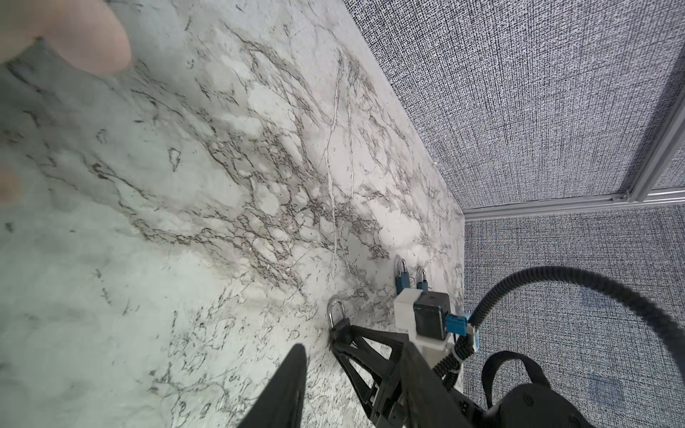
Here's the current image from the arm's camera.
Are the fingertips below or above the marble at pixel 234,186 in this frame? below
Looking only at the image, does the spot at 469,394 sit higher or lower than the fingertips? lower
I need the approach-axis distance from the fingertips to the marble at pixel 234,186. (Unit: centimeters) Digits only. 14.3
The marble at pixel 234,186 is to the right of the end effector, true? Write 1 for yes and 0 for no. 0
